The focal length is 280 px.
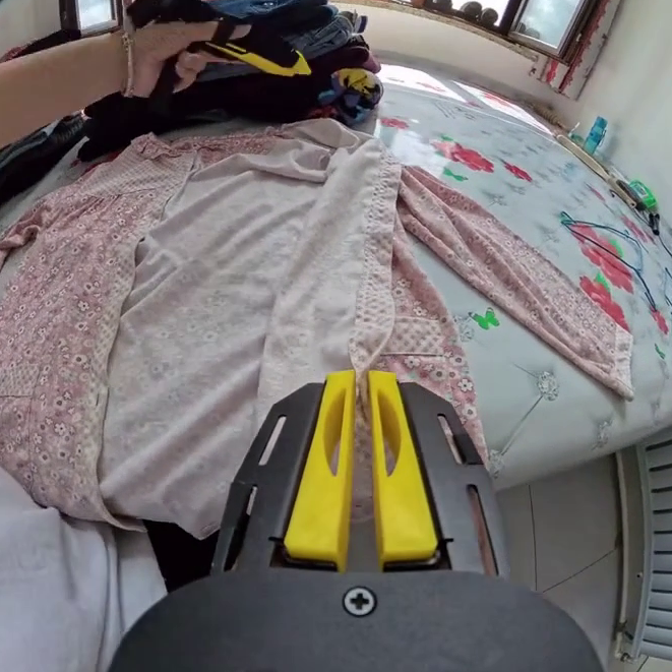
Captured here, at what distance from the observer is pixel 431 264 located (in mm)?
314

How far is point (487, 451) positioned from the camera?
0.22 metres

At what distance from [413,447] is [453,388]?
163mm

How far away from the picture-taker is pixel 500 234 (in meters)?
0.37

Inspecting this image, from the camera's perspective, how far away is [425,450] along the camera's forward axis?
0.07 metres

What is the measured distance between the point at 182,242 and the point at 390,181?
0.859 ft

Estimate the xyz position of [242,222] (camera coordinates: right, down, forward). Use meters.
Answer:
(-0.107, -0.133, 0.312)

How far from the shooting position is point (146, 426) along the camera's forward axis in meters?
0.19

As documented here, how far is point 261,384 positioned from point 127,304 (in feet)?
0.58

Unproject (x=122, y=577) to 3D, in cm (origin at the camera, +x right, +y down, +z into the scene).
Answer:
(-20.9, 21.5, 16.0)

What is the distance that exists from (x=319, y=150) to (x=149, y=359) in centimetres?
36.1

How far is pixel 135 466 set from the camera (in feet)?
0.59

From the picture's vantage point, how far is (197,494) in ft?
0.60

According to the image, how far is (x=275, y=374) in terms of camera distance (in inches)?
8.15

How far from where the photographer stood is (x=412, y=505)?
0.06 metres

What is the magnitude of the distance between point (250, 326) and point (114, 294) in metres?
0.16

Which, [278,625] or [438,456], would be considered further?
[438,456]

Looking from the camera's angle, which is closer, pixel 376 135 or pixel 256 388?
pixel 256 388

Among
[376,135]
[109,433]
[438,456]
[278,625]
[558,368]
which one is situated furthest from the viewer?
[376,135]

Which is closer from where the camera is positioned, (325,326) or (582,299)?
(325,326)

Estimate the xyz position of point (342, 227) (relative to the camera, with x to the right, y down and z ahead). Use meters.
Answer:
(0.006, -0.116, 0.297)

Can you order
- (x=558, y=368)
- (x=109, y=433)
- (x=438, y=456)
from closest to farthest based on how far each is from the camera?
(x=438, y=456), (x=109, y=433), (x=558, y=368)

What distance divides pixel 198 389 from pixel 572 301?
1.548ft
